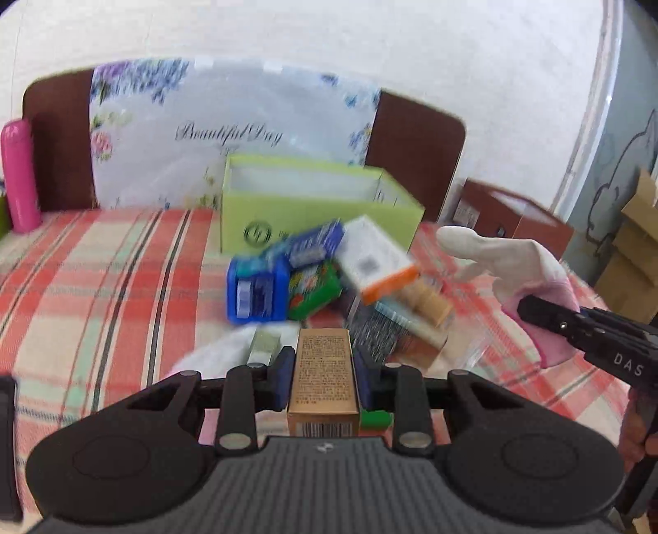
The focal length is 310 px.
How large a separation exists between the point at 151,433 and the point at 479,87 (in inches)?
27.96

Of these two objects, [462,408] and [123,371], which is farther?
[123,371]

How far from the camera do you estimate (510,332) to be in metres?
0.383

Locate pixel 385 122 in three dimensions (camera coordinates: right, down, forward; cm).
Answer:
(10.6, -27.2, 47.8)

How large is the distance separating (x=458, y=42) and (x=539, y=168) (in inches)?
17.27

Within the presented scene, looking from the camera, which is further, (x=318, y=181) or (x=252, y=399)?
(x=318, y=181)

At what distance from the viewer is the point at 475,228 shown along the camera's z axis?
588 mm

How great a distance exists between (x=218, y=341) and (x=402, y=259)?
0.652 ft

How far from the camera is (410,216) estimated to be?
1.343ft

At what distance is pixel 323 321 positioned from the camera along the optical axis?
327 millimetres

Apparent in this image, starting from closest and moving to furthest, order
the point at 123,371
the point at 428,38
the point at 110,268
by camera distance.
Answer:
the point at 123,371, the point at 110,268, the point at 428,38

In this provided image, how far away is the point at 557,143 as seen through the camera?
0.615m

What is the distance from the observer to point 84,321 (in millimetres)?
242

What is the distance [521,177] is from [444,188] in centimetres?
28.6

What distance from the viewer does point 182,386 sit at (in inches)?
3.25

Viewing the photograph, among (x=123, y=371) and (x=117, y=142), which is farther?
(x=117, y=142)

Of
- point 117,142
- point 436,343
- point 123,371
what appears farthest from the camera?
point 117,142

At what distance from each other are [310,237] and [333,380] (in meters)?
0.231

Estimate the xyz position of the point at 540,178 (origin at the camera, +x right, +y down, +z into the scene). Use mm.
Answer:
(614, -284, 676)

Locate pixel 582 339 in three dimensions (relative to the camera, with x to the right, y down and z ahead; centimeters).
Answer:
(21.4, 5.1, 18.2)

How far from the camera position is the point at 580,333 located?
183 millimetres

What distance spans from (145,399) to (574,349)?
302 mm

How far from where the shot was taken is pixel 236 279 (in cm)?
26.5
